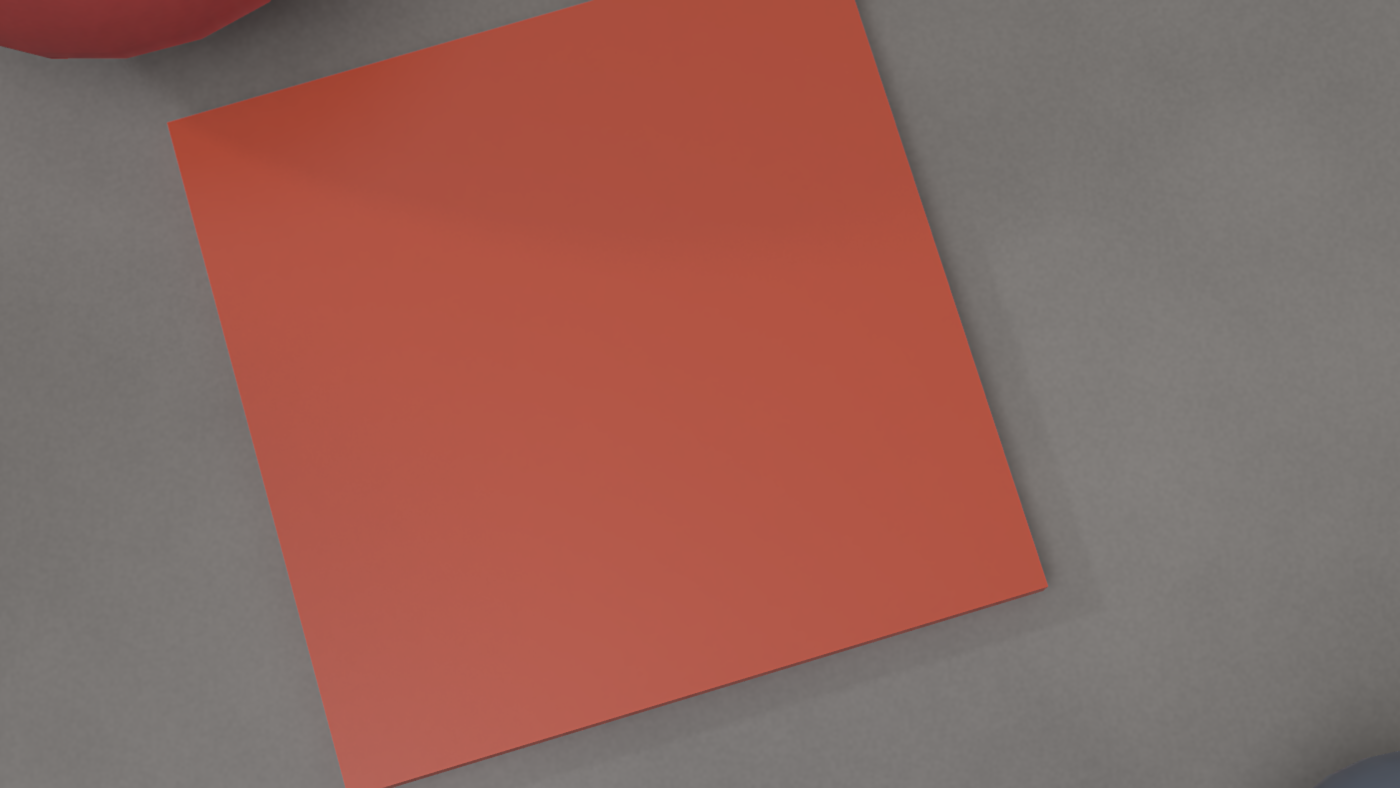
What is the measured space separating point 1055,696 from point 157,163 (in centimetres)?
13.0

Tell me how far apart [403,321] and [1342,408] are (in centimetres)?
11.6

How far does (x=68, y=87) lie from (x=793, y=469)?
105mm

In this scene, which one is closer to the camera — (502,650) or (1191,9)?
(502,650)

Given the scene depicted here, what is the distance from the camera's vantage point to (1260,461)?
0.30m

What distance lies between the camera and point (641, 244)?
301mm

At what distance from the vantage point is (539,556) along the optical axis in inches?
11.57

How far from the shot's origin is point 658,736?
294mm

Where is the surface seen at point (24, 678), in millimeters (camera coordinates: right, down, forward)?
(-82, 34, 296)

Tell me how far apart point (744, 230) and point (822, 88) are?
21mm

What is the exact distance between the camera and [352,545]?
0.29m

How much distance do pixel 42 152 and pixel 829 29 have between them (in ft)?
0.33

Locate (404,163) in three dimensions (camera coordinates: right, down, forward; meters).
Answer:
(-0.037, -0.029, 0.304)

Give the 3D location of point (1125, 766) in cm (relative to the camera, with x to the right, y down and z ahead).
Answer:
(5.1, 4.5, 29.3)

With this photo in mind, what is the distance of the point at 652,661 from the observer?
0.956ft

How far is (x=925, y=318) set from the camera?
299mm

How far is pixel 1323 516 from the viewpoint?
299mm

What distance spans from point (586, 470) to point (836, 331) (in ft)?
0.12

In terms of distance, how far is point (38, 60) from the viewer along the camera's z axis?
0.31 meters
